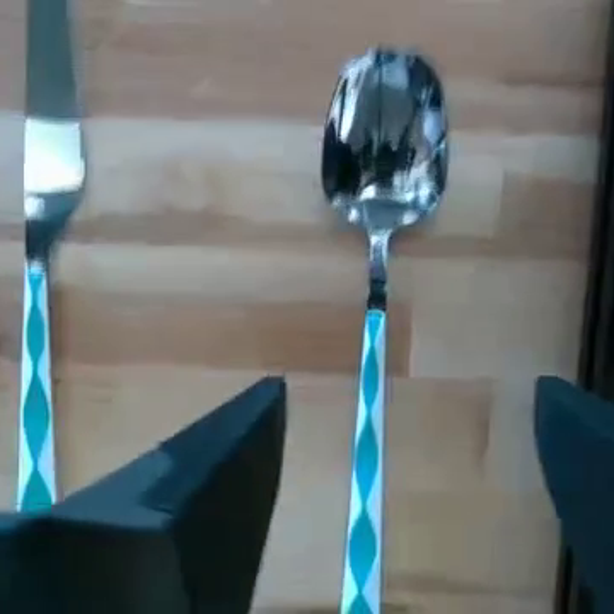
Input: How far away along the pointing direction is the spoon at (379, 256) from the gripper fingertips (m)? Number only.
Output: 0.089
